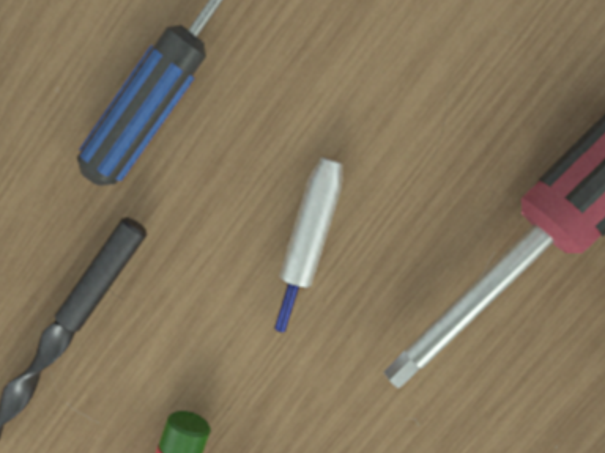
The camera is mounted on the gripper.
Question: Not the pixel distance, the real one: how far is the point at (580, 301) from the point at (40, 73) (mm)? A rough figure will do.
Answer: Best guess: 188 millimeters.

Question: Quick one: depth of the point at (522, 302) (mm)? A rough figure will do.
Answer: Maybe 236 millimeters.

Question: Give the 3D distance separating the plug at (309, 233) and the screwdriver at (166, 71). (Unit: mm) A rough figure will do.
Answer: Roughly 64 millimeters.

Question: What distance is the plug at (309, 233) from the camera at (mm)? A rough figure will do.
Answer: 217 millimeters from the camera.

